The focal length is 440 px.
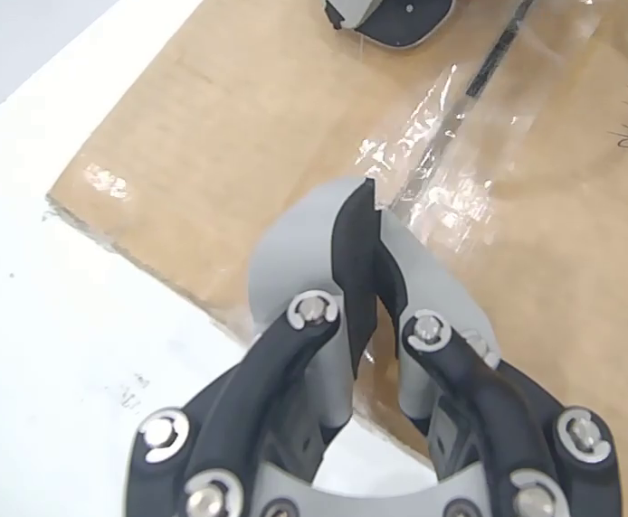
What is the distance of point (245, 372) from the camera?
8.4 centimetres

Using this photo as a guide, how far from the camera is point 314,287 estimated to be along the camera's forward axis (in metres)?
0.099

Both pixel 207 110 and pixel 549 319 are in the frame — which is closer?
pixel 549 319

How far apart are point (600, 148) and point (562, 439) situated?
0.117 m

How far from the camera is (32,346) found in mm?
348

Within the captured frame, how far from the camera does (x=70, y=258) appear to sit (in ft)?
1.170

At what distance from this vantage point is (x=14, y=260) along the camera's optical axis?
365 mm

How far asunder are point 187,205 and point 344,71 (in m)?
0.079

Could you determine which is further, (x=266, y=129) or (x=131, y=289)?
(x=131, y=289)

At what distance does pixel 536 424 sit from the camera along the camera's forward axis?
70 mm

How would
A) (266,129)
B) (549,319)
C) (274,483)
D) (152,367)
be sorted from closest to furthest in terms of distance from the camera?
(274,483)
(549,319)
(266,129)
(152,367)

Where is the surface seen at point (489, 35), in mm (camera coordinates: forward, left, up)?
(155, -68, 88)

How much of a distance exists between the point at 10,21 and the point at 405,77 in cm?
157.7

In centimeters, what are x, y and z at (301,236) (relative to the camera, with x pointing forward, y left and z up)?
(10.3, 0.3, 0.5)

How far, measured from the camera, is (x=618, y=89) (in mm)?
142

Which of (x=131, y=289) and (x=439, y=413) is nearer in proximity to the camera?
(x=439, y=413)

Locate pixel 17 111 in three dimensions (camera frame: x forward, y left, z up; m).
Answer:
(0.392, 0.259, 0.128)

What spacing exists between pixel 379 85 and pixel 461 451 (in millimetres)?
131

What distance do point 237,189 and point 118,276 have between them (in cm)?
22.2

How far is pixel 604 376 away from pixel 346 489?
0.674 ft

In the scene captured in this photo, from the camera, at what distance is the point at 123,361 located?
33.3 cm

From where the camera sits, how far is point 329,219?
0.104m

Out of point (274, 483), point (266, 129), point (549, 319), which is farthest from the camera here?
point (266, 129)
